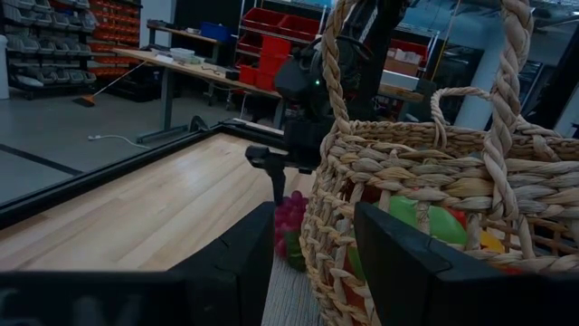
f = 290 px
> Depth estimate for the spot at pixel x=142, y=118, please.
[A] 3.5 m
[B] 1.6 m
A
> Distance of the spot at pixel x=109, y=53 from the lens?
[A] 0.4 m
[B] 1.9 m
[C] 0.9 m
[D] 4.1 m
D
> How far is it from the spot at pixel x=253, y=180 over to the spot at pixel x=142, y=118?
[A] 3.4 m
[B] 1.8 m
A
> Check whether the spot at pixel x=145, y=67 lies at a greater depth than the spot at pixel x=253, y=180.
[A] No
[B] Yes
B
